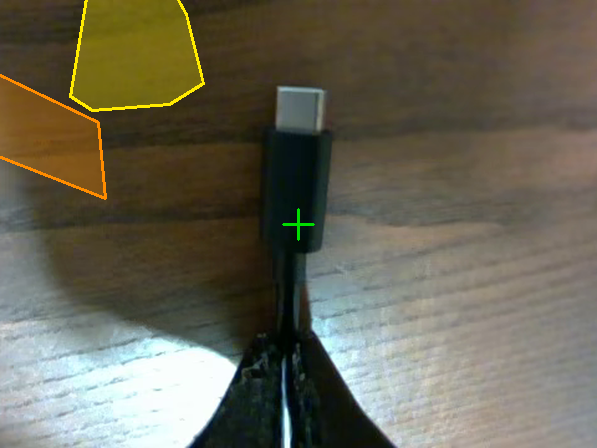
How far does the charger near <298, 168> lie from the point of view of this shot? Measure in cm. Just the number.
7
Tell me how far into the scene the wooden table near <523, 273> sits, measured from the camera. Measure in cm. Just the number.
11
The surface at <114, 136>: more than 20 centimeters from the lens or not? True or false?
false
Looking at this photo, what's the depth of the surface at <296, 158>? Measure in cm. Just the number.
7
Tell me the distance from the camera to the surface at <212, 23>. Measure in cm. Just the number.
7
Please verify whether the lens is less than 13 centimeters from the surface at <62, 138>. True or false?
true
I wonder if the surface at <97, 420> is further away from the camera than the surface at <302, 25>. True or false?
true
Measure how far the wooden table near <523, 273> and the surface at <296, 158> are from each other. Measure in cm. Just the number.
7
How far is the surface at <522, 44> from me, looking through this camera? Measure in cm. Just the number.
8
